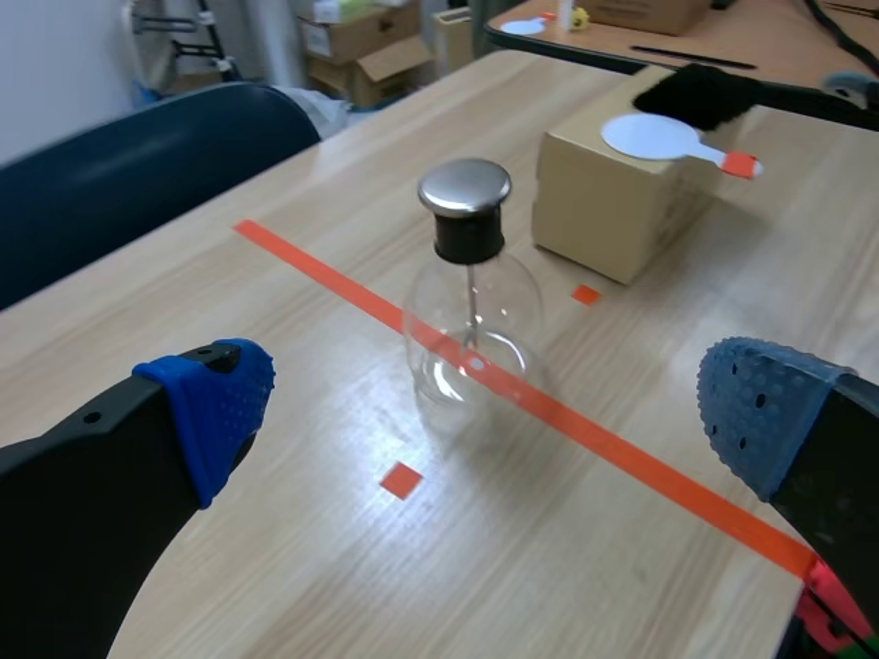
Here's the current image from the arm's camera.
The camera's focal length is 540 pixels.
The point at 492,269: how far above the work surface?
10.4 centimetres
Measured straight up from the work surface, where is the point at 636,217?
6.5 centimetres
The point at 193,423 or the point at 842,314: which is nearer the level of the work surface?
the point at 842,314
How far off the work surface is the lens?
30.5 centimetres
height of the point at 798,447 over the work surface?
23.0 centimetres
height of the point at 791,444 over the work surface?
22.9 centimetres
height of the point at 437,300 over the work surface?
8.5 centimetres
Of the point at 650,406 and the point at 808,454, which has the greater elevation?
the point at 808,454
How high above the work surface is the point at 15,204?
4.9 centimetres
